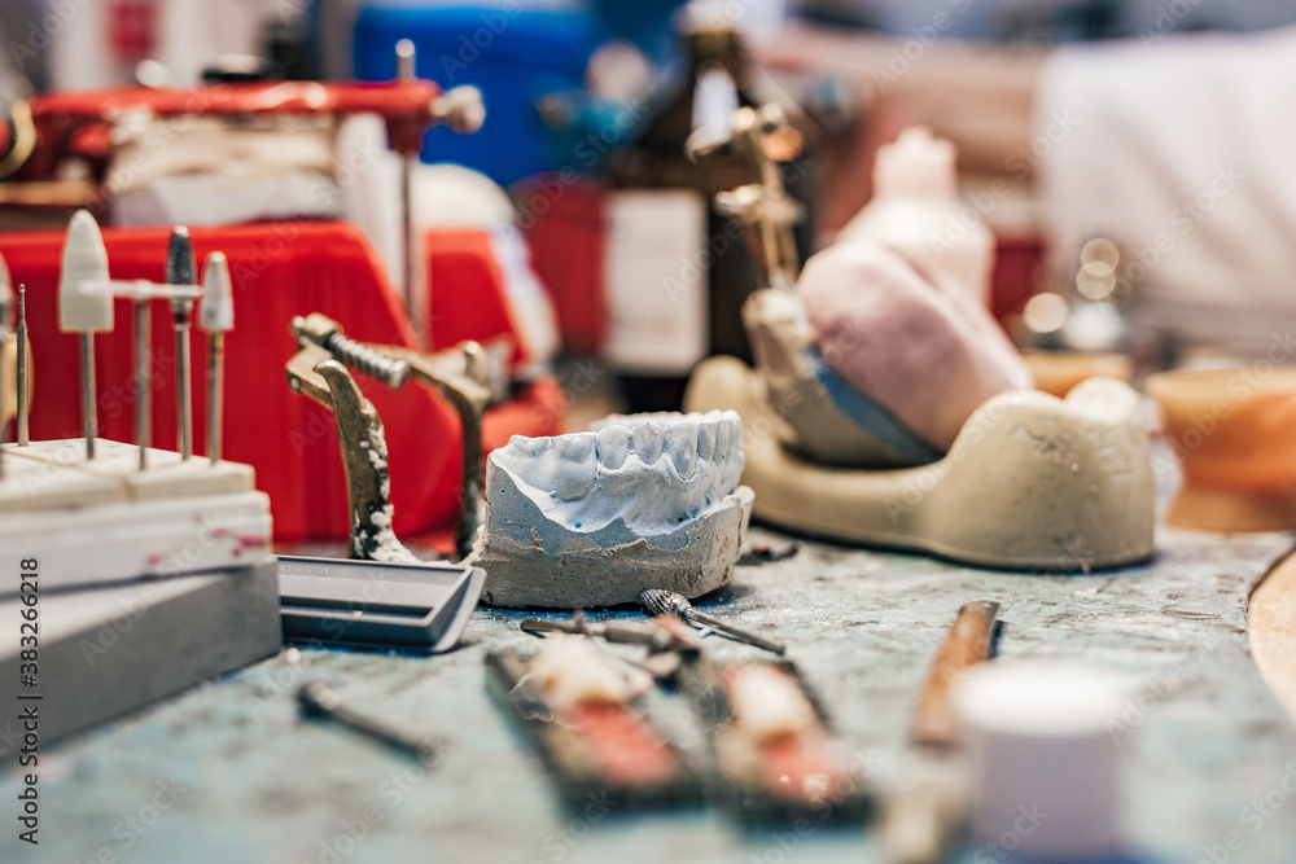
<question>What does the polishing bur located at (84, 306) measure across?</question>
<answer>1.0 centimetres.</answer>
<question>When you look at this photo, can you tell me which of the two, the dental plaster cast located at (976, 486) or the polishing bur located at (84, 306), is positioned farther away from the camera that took it?</question>
<answer>The dental plaster cast.</answer>
<question>What's the distance to the upper jaw plaster model located at (614, 512) from the camera position?</question>
<answer>39.9 centimetres.</answer>
<question>How far would I have to move to get from the metal clamp located at (430, 372) to the dental plaster cast located at (976, 486) in a straight line?</question>
<answer>13.4 centimetres.</answer>
<question>Whats the length of the dental plaster cast located at (976, 486)</question>
<answer>11.5 centimetres.</answer>
